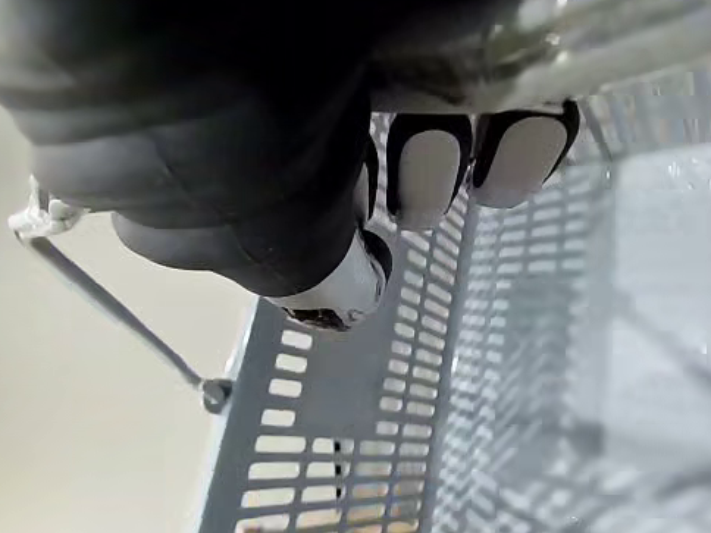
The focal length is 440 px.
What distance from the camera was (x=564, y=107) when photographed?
3.40 inches

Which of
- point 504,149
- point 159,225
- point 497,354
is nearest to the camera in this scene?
point 159,225

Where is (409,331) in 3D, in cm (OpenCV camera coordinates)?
(3.7, 4.4, 30.3)

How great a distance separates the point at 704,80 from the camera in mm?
241

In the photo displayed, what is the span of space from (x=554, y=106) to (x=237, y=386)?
0.18 meters

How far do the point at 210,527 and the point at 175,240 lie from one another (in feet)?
0.57

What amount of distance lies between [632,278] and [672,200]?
52mm

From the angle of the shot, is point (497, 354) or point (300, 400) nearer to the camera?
point (300, 400)

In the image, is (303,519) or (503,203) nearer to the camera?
(503,203)

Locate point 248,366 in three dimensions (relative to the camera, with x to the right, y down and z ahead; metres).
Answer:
(-0.053, 0.049, 0.216)

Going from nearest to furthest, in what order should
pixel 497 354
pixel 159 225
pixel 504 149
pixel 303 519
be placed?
pixel 159 225 → pixel 504 149 → pixel 303 519 → pixel 497 354

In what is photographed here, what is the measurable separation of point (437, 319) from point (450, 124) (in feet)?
0.82

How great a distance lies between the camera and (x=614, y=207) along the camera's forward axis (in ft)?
0.96

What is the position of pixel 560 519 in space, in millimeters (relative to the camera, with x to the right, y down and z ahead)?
(119, 147, 257)

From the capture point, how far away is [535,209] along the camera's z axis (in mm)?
320

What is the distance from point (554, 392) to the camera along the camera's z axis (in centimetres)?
28.2

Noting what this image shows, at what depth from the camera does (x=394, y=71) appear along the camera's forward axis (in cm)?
6.8

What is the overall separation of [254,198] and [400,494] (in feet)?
0.91

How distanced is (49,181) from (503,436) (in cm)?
29.4

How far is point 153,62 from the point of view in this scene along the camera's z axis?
0.05 m

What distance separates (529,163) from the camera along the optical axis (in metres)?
0.10

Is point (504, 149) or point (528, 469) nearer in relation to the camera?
point (504, 149)

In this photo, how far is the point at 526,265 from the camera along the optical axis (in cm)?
31.3
